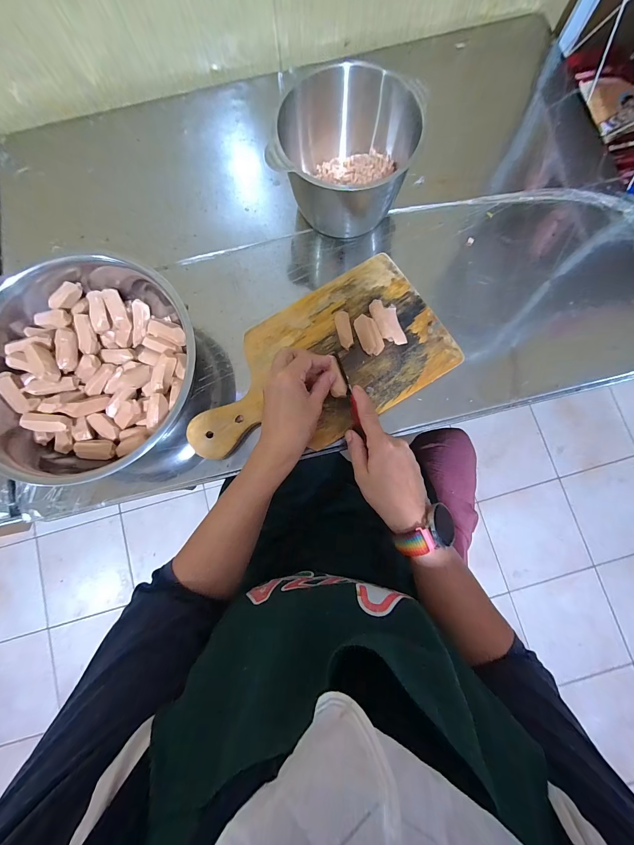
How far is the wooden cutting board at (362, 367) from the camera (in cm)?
37.9
